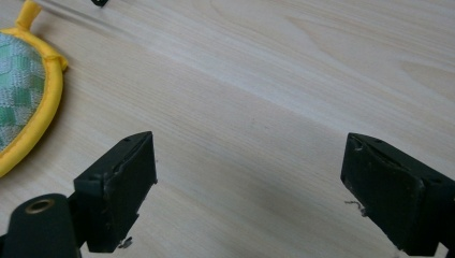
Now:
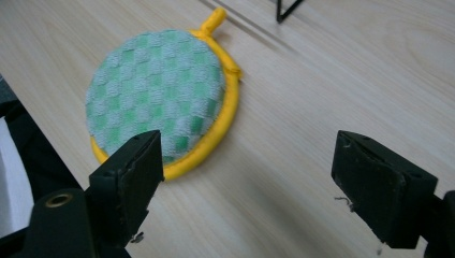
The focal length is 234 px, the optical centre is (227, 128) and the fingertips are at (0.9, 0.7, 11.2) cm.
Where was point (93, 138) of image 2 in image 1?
out of view
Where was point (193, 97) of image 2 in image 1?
out of view
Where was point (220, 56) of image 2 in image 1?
[38, 47]
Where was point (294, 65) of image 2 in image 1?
[121, 42]
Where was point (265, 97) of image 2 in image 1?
[94, 76]
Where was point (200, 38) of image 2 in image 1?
[8, 32]
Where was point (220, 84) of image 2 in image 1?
[30, 72]
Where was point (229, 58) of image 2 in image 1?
[50, 48]
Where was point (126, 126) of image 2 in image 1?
out of view
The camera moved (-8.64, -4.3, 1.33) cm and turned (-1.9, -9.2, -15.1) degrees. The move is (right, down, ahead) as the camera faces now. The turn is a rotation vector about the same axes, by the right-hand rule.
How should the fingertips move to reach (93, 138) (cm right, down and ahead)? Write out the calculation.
Same point in image 1: out of view, so can't triangulate
Estimated depth ~ 16.7 cm
Right of the camera = (x - centre x) * depth / focal length = (93 - 227) * 16.7 / 234 = -9.6 cm
Down from the camera = (y - centre y) * depth / focal length = (138 - 128) * 16.7 / 234 = 0.7 cm
Offset = (right, down, depth) - fingertips = (-9.6, 0.7, 16.7) - (0.9, 0.7, 11.2) = (-10.5, 0.0, 5.5) cm
Between the fingers? no
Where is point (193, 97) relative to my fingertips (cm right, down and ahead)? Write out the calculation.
Same point in image 1: out of view, so can't triangulate
Estimated depth ~ 15.3 cm
Right of the camera = (x - centre x) * depth / focal length = (193 - 227) * 15.3 / 234 = -2.2 cm
Down from the camera = (y - centre y) * depth / focal length = (97 - 128) * 15.3 / 234 = -2.0 cm
Offset = (right, down, depth) - fingertips = (-2.2, -2.0, 15.3) - (0.9, 0.7, 11.2) = (-3.1, -2.7, 4.1) cm
Between the fingers? no
